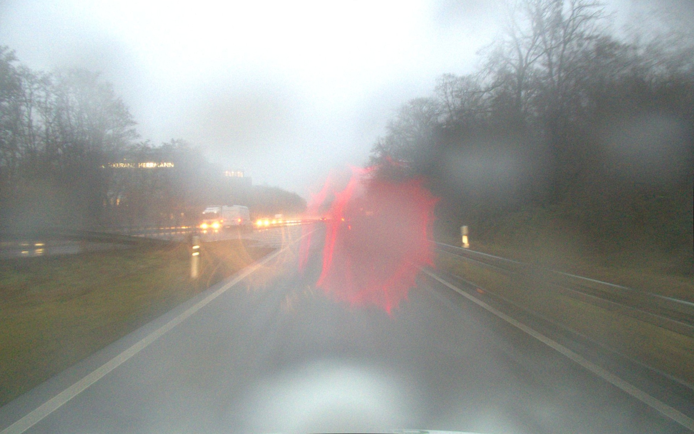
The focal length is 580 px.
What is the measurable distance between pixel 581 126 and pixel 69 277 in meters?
18.9

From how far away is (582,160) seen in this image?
22271 mm

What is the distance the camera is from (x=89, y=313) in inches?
355

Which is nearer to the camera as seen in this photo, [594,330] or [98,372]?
[98,372]

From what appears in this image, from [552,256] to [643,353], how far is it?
1632 cm

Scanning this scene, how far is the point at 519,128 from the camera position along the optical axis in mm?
33372

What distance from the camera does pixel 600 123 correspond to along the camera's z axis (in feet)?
72.3

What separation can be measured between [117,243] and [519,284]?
13551mm

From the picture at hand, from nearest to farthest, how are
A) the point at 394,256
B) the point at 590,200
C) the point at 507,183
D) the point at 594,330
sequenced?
the point at 594,330 < the point at 590,200 < the point at 394,256 < the point at 507,183

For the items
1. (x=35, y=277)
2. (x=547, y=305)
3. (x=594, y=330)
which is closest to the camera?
(x=594, y=330)

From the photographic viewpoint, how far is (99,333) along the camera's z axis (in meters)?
7.65

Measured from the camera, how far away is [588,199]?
24.5 m

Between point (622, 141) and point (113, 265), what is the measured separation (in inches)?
661

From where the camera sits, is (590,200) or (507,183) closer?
(590,200)

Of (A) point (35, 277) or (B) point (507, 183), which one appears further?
(B) point (507, 183)

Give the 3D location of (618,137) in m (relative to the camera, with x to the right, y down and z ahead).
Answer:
(9.95, -2.70, 21.83)

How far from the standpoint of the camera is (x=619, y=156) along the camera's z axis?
1916 cm

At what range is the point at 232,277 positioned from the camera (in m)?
14.2

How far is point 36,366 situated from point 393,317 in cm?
507

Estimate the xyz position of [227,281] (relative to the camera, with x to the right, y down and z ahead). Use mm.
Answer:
(-3021, 1566, 14048)

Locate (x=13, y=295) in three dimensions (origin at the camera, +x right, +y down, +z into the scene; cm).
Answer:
(-641, 148, 1105)

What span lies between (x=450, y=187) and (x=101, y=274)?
9558mm

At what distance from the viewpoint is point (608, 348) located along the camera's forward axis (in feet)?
22.8
